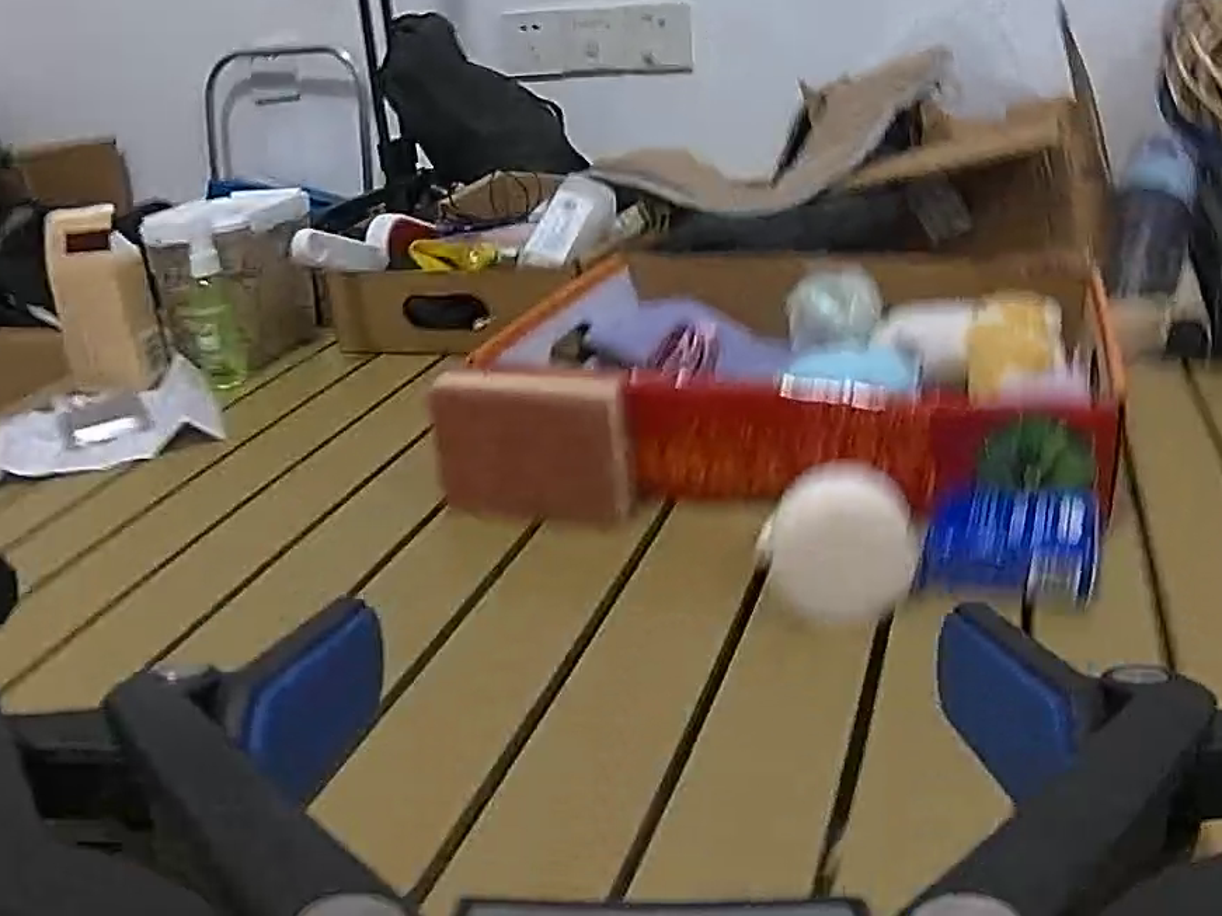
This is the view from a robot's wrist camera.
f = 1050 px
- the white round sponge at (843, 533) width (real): 2.5 in.
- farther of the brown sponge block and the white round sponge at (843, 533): The brown sponge block.
